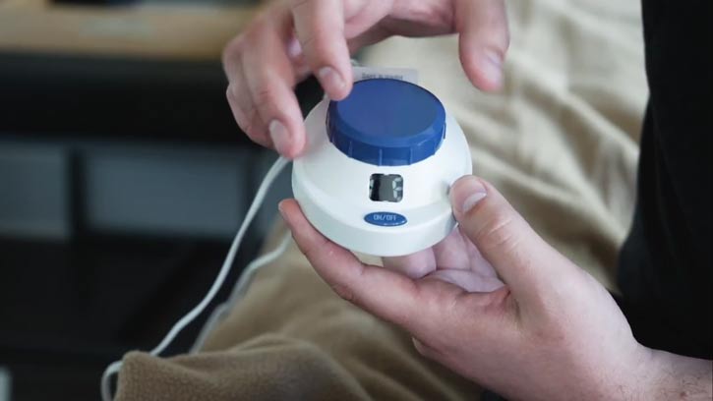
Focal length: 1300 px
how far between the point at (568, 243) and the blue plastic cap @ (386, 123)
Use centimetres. They're about 26.6 centimetres apart.
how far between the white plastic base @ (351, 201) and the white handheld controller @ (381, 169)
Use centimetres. They're about 2.3 centimetres apart.
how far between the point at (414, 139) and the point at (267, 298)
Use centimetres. They're about 24.6 centimetres apart.
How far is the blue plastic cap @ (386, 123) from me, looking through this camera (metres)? 0.678 metres, roughly.
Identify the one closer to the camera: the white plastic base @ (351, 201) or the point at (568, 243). Looks like the white plastic base @ (351, 201).
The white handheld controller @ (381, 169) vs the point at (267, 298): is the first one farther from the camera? no
